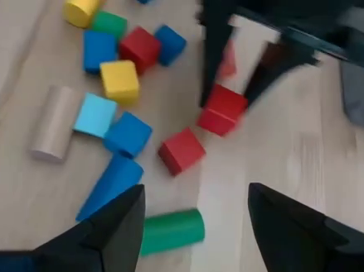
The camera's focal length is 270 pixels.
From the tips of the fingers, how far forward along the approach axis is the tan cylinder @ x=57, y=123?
~0.116 metres

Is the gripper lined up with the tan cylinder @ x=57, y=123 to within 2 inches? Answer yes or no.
No

